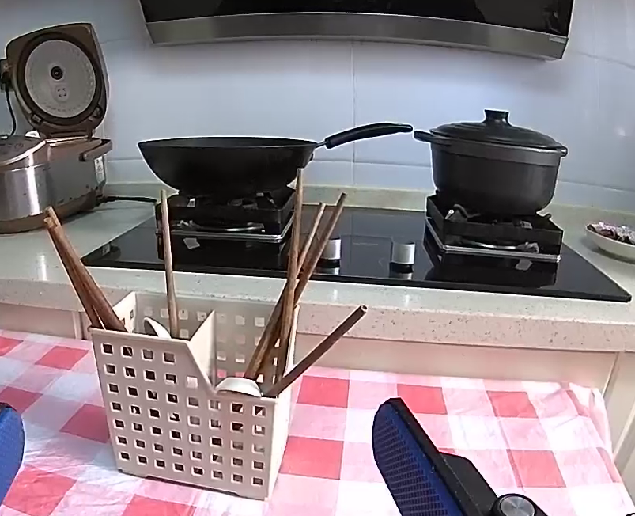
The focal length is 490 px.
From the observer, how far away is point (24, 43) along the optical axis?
35.89 inches

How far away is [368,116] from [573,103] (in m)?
0.514

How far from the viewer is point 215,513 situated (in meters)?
0.350

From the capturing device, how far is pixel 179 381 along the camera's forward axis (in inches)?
13.34

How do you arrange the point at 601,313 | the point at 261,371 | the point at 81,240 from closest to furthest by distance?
the point at 261,371 < the point at 601,313 < the point at 81,240

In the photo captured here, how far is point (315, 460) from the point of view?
0.428 metres

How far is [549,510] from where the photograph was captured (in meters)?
0.362

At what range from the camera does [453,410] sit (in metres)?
0.517

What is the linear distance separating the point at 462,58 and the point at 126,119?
2.660ft

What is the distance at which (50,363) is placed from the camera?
0.546m

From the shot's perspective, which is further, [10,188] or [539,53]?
[539,53]

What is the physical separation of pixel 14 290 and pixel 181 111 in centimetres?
65.0

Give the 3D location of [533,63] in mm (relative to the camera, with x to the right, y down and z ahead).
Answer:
(525, -442, 1000)

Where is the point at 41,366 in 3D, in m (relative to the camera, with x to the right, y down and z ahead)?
(-0.344, 0.139, 0.535)

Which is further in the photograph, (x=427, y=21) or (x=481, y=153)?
(x=427, y=21)

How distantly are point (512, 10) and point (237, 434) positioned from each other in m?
0.937

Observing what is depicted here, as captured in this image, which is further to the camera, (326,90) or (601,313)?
(326,90)

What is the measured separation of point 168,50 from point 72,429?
915 millimetres

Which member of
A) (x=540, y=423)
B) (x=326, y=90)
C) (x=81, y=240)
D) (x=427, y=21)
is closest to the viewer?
(x=540, y=423)

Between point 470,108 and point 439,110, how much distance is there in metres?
0.074

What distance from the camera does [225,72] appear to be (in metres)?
1.054

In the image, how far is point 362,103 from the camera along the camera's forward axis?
3.472 feet

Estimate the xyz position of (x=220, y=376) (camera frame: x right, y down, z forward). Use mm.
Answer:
(-85, 106, 423)
